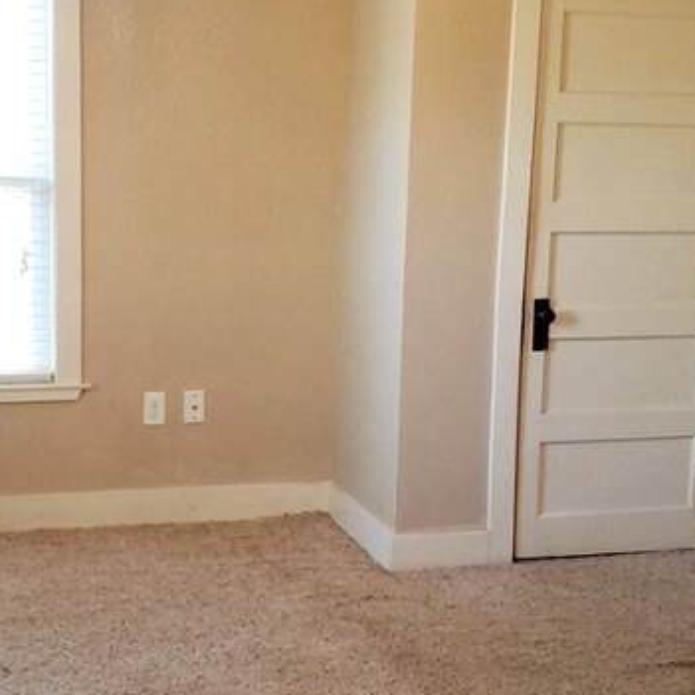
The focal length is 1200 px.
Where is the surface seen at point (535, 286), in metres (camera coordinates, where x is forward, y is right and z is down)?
(4.15, 0.64, -0.21)

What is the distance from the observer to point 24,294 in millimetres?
4271

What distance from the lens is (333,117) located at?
4490 millimetres

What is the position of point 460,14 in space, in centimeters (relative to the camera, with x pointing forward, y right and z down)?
(392, 37, -108)

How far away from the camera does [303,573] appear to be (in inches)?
159

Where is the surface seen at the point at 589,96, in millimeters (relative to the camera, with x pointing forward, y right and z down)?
(4099, 813, -849)

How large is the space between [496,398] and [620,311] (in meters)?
0.55

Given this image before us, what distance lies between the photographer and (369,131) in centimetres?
427

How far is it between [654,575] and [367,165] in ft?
5.69

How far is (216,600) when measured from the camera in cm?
377

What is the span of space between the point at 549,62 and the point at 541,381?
1.08 meters

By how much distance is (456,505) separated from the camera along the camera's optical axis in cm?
418

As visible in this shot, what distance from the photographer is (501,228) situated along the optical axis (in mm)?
4075

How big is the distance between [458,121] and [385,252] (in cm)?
51

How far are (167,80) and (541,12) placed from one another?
1331mm

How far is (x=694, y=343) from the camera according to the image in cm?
438

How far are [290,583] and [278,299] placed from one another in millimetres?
1127

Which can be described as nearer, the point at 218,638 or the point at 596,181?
the point at 218,638

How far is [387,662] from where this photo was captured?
338cm

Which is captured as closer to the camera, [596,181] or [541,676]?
[541,676]
